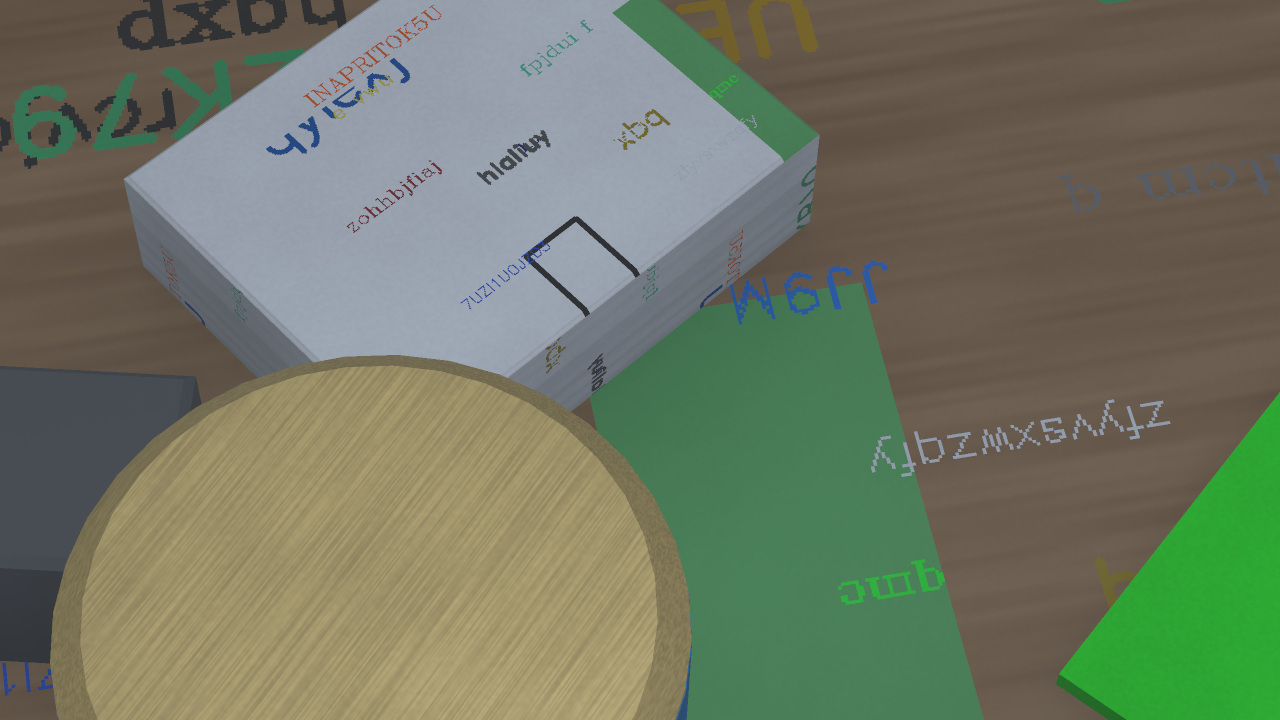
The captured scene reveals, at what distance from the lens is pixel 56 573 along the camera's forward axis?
42.7cm

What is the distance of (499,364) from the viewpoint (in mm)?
453

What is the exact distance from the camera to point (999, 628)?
1.511 ft

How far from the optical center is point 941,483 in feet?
1.556

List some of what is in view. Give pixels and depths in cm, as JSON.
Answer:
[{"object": "box", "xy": [478, 191], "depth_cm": 47.0}]

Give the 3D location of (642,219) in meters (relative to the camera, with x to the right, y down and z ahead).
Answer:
(0.000, -0.022, 0.468)

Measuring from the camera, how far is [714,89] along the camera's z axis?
0.482 meters

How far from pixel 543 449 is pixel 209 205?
0.447 feet

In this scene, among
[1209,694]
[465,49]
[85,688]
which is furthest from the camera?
[465,49]

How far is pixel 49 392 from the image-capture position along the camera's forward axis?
17.34 inches

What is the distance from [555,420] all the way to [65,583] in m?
0.060

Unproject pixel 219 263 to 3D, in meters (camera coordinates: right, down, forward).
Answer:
(-0.066, -0.015, 0.462)

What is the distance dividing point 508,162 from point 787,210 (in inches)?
1.92

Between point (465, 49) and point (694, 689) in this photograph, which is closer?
point (694, 689)

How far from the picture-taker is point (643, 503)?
348mm

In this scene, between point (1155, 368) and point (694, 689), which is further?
point (1155, 368)

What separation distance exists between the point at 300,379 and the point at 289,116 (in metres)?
0.131

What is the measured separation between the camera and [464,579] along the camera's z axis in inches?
13.38
